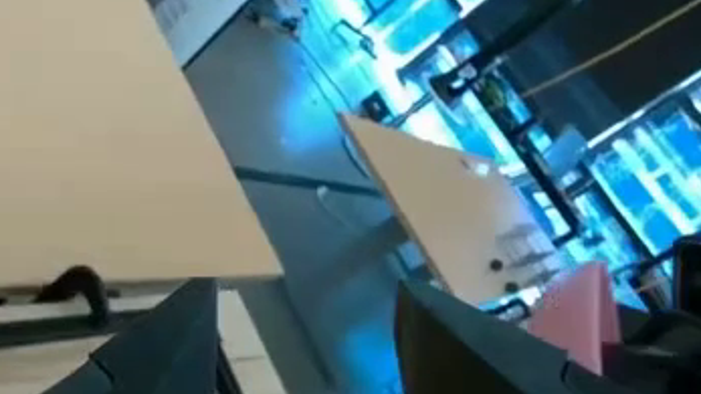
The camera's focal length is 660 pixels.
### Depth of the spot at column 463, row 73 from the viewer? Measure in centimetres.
The camera is 385.9 centimeters from the spot at column 463, row 73.

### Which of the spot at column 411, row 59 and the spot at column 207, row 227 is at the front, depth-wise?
The spot at column 207, row 227, it seems.

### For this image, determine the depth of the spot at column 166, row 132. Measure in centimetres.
It's roughly 110.0 centimeters from the lens.

